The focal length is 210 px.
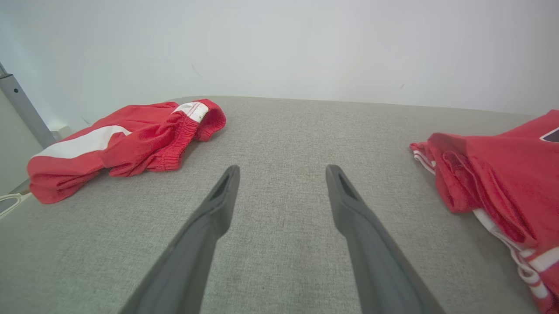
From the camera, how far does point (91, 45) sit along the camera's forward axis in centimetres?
59.8

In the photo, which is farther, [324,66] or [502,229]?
[324,66]

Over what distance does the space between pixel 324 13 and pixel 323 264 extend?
0.565 m

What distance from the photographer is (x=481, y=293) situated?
15.4cm

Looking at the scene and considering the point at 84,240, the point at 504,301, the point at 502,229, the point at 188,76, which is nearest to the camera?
the point at 504,301

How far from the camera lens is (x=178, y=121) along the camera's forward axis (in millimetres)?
267

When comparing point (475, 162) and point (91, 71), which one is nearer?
point (475, 162)

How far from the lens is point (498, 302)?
14.9 cm

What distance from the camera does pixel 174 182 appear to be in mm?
243

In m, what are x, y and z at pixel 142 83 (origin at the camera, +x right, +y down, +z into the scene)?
(-0.421, -0.258, 0.649)

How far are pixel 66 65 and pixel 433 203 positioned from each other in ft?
3.279

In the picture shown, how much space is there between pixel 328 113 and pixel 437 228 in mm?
247

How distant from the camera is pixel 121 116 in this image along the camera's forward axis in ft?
1.136

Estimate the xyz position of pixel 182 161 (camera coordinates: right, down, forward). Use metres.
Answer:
(-0.123, -0.006, 0.271)

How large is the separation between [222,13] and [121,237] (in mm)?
562

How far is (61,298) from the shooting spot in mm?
158

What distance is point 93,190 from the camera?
241 mm

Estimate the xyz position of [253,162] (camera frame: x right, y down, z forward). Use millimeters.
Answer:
(-31, -6, 267)

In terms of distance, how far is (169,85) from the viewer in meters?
0.645

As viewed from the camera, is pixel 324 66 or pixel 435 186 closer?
pixel 435 186

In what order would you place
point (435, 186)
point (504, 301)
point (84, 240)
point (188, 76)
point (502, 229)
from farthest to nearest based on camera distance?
1. point (188, 76)
2. point (435, 186)
3. point (84, 240)
4. point (502, 229)
5. point (504, 301)

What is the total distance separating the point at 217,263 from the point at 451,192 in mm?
231

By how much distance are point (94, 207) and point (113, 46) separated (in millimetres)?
612
